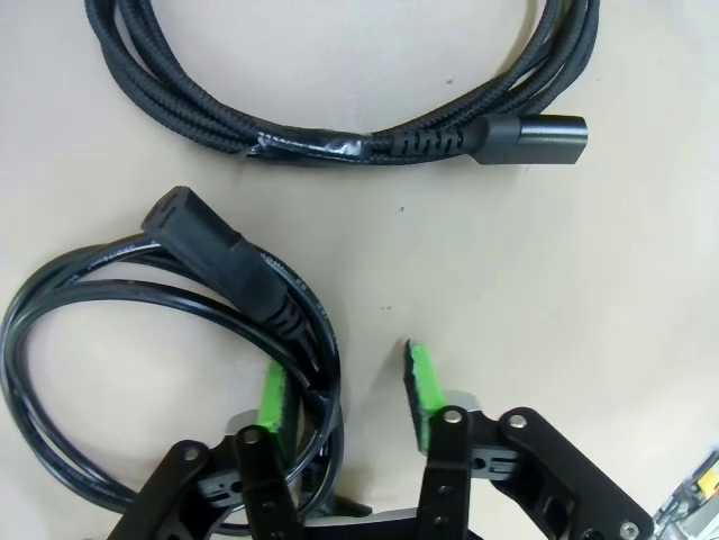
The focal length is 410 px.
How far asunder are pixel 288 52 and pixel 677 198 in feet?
0.603

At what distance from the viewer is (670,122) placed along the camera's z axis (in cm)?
13.8

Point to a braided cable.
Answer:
(305,145)

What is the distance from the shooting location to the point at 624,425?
0.206 m

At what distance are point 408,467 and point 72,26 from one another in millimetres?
235

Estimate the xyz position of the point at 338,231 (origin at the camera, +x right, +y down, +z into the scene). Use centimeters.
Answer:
(-0.8, -1.5, 13.7)

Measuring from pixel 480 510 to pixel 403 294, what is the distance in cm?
15.8

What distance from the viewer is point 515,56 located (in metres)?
0.122

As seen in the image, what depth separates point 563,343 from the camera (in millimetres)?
171

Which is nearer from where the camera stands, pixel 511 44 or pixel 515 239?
pixel 511 44

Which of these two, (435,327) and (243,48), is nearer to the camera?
(243,48)

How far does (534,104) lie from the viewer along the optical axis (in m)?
0.117

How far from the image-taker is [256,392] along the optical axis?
0.512 feet

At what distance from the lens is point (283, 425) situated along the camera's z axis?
11.2 centimetres

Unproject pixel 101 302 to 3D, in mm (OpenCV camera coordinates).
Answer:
(-98, 10, 133)

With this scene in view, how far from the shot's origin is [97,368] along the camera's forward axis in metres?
0.142

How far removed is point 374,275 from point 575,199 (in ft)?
0.282

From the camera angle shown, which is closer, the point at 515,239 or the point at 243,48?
the point at 243,48
